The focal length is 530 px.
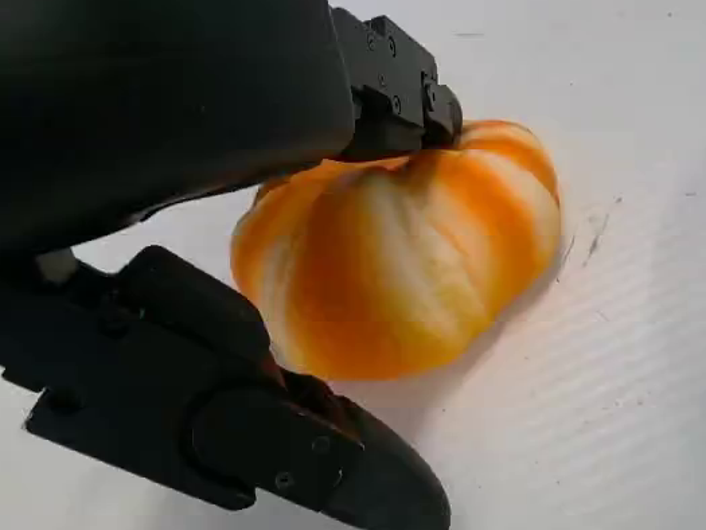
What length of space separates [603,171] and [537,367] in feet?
0.269

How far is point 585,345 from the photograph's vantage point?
155 mm

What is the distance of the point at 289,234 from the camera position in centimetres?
14.7

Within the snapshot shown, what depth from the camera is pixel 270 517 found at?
0.510 feet

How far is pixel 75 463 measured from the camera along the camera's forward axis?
0.621 feet

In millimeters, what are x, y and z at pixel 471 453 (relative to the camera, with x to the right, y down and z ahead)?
(33, 54, 148)

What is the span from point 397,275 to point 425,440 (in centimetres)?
5.2

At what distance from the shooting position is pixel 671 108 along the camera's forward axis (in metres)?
0.199

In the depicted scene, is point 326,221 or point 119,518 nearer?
point 326,221

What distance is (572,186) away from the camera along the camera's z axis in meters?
0.192

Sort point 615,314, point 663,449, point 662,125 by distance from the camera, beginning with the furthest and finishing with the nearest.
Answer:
1. point 662,125
2. point 615,314
3. point 663,449

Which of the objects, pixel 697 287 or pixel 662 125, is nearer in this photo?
pixel 697 287

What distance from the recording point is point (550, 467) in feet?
0.456

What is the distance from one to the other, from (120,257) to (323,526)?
0.545ft

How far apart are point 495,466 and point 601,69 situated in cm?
17.3

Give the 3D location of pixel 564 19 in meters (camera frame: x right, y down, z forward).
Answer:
(0.100, -0.117, 0.250)

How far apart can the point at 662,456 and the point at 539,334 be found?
0.046m

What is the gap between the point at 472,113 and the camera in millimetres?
232

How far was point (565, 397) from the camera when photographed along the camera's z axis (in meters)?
0.148

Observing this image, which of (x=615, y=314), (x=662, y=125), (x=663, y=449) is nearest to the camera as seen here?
(x=663, y=449)

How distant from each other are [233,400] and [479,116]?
18.4cm

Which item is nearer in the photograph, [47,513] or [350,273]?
[350,273]

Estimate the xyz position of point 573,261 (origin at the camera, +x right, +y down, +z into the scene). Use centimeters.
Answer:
(7.3, -0.1, 17.4)
